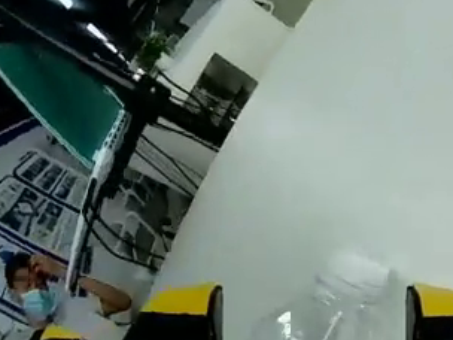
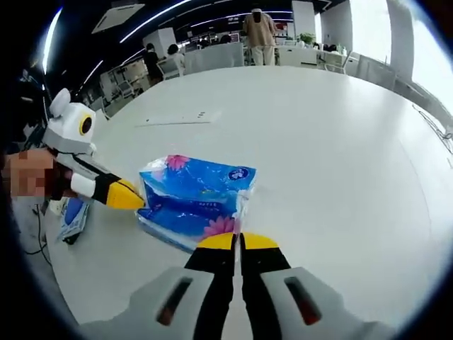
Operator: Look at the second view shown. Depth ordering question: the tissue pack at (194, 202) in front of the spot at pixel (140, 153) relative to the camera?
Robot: Yes
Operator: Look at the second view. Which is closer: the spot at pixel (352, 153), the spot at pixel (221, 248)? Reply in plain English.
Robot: Comparing the spot at pixel (352, 153) and the spot at pixel (221, 248), the smaller distance from the camera belongs to the spot at pixel (221, 248).
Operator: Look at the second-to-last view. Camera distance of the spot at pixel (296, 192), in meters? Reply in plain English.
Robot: The z-distance from the camera to the spot at pixel (296, 192) is 0.263 m.
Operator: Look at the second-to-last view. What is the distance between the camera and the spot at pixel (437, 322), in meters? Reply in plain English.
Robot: The spot at pixel (437, 322) sits 0.068 m from the camera.
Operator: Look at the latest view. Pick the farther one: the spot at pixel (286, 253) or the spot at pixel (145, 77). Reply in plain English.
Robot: From the camera's viewpoint, the farther of the spot at pixel (286, 253) and the spot at pixel (145, 77) is the spot at pixel (145, 77).
